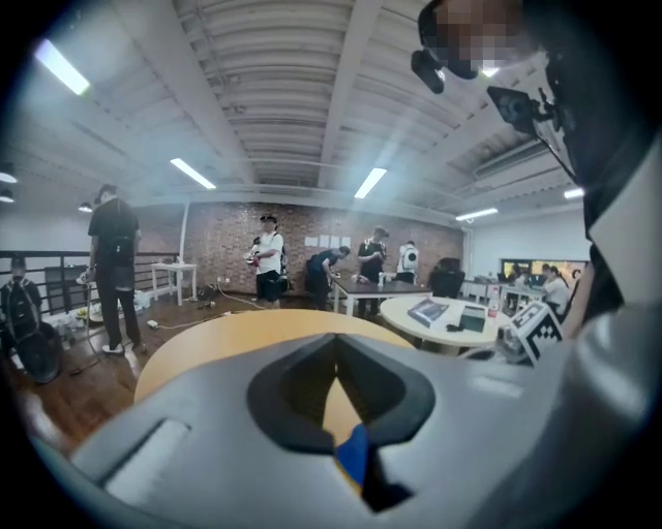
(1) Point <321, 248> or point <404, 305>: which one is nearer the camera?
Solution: point <404, 305>
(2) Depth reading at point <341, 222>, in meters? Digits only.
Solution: 3.73
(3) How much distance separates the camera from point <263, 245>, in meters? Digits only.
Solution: 2.08
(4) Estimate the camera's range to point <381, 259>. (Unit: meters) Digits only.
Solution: 2.30
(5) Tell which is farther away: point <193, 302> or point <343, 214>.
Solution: point <343, 214>
